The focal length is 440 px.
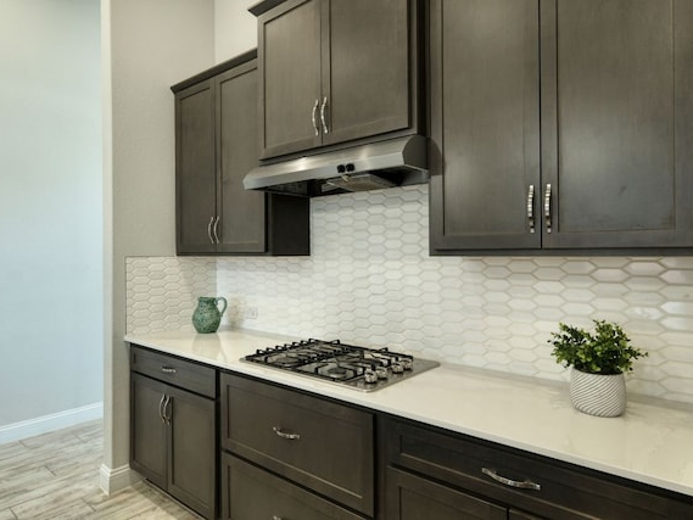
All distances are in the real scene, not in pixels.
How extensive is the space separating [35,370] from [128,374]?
4.60 feet

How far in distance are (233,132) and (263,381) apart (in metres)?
1.46

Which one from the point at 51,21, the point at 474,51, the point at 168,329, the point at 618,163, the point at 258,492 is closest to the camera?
the point at 618,163

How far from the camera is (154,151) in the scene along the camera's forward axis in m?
2.93

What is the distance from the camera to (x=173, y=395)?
7.86 feet

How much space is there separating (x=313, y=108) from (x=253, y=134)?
1.96 ft

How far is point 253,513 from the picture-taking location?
6.39 feet

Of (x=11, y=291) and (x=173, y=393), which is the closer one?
(x=173, y=393)

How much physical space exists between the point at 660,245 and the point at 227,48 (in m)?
2.99

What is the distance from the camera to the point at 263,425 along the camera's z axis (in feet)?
6.22

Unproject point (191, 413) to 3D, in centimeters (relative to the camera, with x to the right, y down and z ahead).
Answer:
(-79, 79, 228)

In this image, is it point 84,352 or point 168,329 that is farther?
point 84,352

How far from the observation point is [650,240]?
121cm

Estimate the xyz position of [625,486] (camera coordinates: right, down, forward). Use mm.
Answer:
(665, 540, 1039)

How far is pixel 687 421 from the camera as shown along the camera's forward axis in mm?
1302

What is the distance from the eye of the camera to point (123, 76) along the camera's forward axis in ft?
9.12

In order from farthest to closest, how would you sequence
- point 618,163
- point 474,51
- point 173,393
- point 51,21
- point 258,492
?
point 51,21
point 173,393
point 258,492
point 474,51
point 618,163

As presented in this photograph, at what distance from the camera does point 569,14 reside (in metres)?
1.33

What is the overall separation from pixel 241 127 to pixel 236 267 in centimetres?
99

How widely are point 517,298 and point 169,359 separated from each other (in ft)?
5.97

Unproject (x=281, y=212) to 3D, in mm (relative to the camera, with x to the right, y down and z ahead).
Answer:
(-358, -264, 2461)

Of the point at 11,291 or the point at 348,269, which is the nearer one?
the point at 348,269

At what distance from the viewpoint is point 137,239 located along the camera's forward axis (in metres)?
2.82
